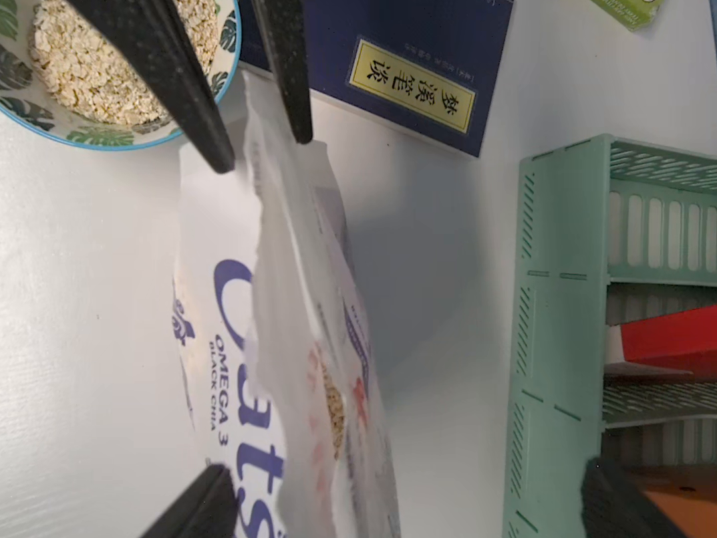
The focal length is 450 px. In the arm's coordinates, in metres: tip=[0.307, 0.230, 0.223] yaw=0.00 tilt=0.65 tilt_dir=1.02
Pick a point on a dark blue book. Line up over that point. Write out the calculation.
Dark blue book: at (405, 16)
Where the gripper would land: (276, 329)
Offset right in the picture ~ 0.085 m
Offset up in the picture ~ 0.209 m
Picture right, in the arm's axes = (cos(yaw), sin(yaw)) = (cos(0.00), sin(0.00)) = (1.000, 0.000)
Picture up, in the arm's axes = (-sin(yaw), cos(yaw)) = (0.000, 1.000)
Move = offset right * picture right + offset up * picture up = 0.085 * (1.000, 0.000) + 0.209 * (0.000, 1.000) = (0.085, 0.209) m
New position = tip + move = (0.307, 0.230) + (0.085, 0.209) = (0.392, 0.439) m
Distance to move = sqrt(0.085**2 + 0.209**2) = 0.226 m
Lined up already (within 0.02 m)? 0.226 >= 0.02, so no
